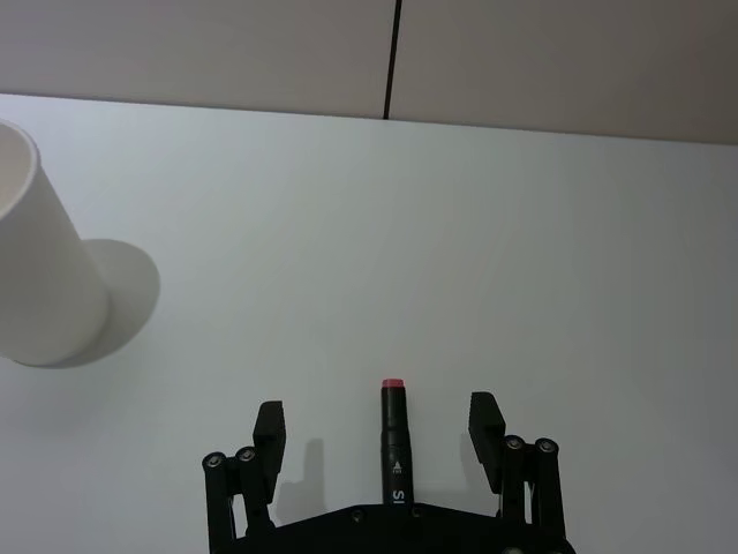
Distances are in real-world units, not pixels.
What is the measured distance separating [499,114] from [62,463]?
456 mm

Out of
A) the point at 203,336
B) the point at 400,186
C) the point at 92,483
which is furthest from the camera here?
the point at 400,186

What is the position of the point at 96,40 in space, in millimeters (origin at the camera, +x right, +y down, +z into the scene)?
(-243, -209, 396)

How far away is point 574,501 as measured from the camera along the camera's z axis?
279mm

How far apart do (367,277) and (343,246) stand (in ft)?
0.108

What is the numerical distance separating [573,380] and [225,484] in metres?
0.263

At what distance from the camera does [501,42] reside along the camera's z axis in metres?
0.391

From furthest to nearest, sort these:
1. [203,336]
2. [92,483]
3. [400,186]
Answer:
1. [400,186]
2. [203,336]
3. [92,483]

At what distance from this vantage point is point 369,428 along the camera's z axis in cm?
29.8

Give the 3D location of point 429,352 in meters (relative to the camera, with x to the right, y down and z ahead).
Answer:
(0.042, 0.054, 0.326)

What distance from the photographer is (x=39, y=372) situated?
0.301 meters

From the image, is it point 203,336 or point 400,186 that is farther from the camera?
point 400,186

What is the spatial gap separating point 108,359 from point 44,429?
0.178 feet

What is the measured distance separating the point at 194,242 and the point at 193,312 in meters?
0.057

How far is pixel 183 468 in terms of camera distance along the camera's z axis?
273 mm

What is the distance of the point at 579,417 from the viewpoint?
12.15 inches

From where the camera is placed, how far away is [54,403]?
0.292 meters

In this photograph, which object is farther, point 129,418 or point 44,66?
point 44,66

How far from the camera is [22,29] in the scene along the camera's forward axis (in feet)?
1.277

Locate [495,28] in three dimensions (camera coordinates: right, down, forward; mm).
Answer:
(106, -212, 382)

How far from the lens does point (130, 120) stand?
41.2cm

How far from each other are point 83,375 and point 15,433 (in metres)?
0.048

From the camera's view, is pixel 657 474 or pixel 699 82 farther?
pixel 699 82
